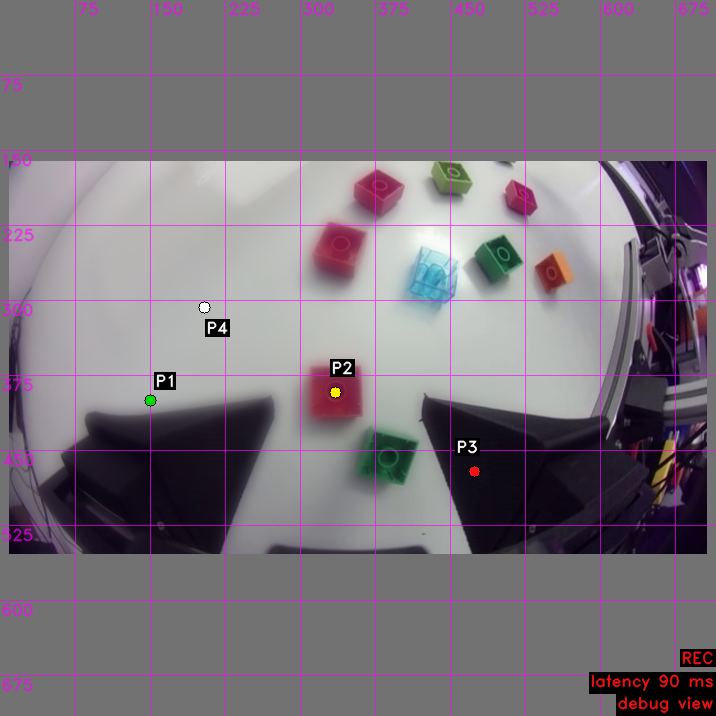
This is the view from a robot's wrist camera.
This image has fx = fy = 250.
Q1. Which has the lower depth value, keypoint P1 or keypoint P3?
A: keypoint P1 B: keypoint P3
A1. B

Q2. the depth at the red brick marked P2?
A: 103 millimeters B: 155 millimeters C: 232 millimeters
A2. B

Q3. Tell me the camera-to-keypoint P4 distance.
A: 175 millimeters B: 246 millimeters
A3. A

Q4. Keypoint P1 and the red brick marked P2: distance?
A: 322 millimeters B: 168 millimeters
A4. B

